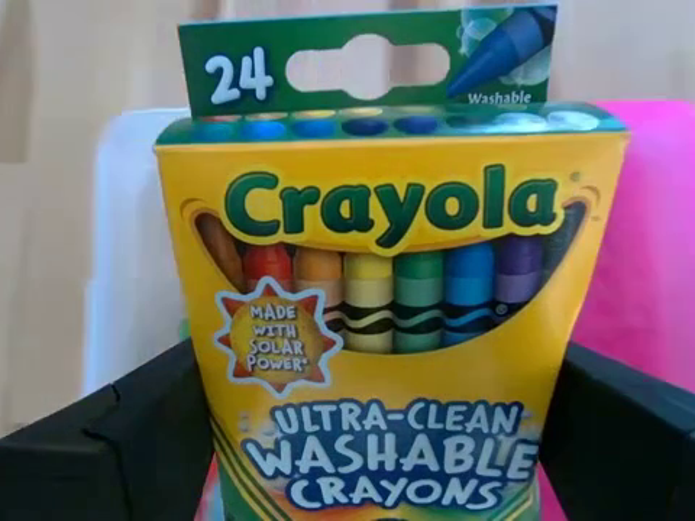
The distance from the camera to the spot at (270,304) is 3 inches.
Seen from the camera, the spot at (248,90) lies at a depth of 3 inches.
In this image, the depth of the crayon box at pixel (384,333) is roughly 3 inches.
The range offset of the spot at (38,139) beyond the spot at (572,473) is 6 inches.
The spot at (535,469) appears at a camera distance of 3 inches.
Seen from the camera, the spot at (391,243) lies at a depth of 3 inches.
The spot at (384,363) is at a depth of 3 inches.
